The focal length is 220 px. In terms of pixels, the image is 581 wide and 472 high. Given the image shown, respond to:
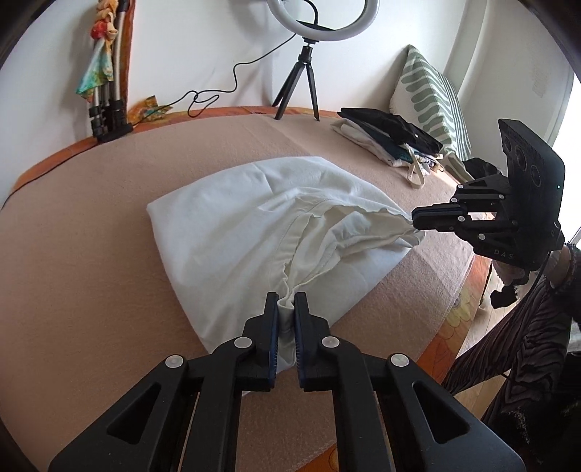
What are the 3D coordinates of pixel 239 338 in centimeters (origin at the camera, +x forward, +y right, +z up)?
(7.7, -1.8, -3.7)

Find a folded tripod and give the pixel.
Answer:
[107, 109]

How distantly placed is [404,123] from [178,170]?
52.3 centimetres

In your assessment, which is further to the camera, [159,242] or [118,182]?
[118,182]

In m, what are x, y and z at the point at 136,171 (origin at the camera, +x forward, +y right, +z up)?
(0.245, -0.205, 0.095)

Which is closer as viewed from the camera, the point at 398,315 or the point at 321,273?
the point at 321,273

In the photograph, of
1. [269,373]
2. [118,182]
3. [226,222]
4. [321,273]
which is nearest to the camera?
[269,373]

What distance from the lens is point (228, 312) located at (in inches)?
5.25

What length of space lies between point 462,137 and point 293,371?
1308 millimetres

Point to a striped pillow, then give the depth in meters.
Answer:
(432, 98), 0.597 meters

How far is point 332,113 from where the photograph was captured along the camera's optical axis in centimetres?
65.0

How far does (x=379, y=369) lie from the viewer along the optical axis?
6.4cm

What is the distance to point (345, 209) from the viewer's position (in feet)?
0.610

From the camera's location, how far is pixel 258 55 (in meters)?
0.409

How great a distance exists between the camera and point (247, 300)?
0.139 meters

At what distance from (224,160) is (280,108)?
0.855 ft

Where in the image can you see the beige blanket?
(91, 254)

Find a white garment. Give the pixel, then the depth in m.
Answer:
(232, 222), 0.176 m

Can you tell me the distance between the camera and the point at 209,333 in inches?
4.96

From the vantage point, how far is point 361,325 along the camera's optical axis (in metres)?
0.170

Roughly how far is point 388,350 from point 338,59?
760 millimetres
